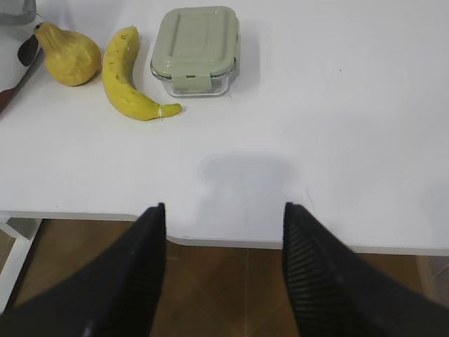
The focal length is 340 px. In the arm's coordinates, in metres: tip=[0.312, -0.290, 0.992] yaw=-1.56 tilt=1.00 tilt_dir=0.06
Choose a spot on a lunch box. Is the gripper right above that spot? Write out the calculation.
Lunch box: pixel (197, 51)
Where the gripper would land: (237, 317)
Gap right in the image: about -0.038 m
Gap up in the image: about 0.288 m
Image right, in the arm's axes = (cos(yaw), sin(yaw)) = (cos(-1.56), sin(-1.56)) = (0.011, -1.000)
Image up, in the arm's axes = (-sin(yaw), cos(yaw)) = (1.000, 0.011)
Move = gap right * image right + gap up * image up = -0.038 * (0.011, -1.000) + 0.288 * (1.000, 0.011) = (0.288, 0.041) m
New position = tip + move = (0.312, -0.290) + (0.288, 0.041) = (0.600, -0.249) m
Distance to move = sqrt(0.288^2 + 0.041^2) = 0.291 m
Lined up (within 0.02 m)? 0.291 >= 0.02, so no
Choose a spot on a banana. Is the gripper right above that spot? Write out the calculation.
Banana: pixel (127, 84)
Where the gripper would land: (237, 317)
Gap right in the image: about -0.128 m
Gap up in the image: about 0.265 m
Image right, in the arm's axes = (cos(yaw), sin(yaw)) = (cos(-1.56), sin(-1.56)) = (0.011, -1.000)
Image up, in the arm's axes = (-sin(yaw), cos(yaw)) = (1.000, 0.011)
Move = gap right * image right + gap up * image up = -0.128 * (0.011, -1.000) + 0.265 * (1.000, 0.011) = (0.264, 0.131) m
New position = tip + move = (0.312, -0.290) + (0.264, 0.131) = (0.576, -0.159) m
Distance to move = sqrt(0.264^2 + 0.131^2) = 0.295 m
Lined up (within 0.02 m)? 0.295 >= 0.02, so no
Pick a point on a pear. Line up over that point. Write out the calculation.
Pear: pixel (66, 55)
Where the gripper would land: (237, 317)
Gap right in the image: about -0.209 m
Gap up in the image: about 0.307 m
Image right, in the arm's axes = (cos(yaw), sin(yaw)) = (cos(-1.56), sin(-1.56)) = (0.011, -1.000)
Image up, in the arm's axes = (-sin(yaw), cos(yaw)) = (1.000, 0.011)
Move = gap right * image right + gap up * image up = -0.209 * (0.011, -1.000) + 0.307 * (1.000, 0.011) = (0.305, 0.212) m
New position = tip + move = (0.312, -0.290) + (0.305, 0.212) = (0.617, -0.078) m
Distance to move = sqrt(0.305^2 + 0.212^2) = 0.371 m
Lined up already (within 0.02 m)? 0.371 >= 0.02, so no
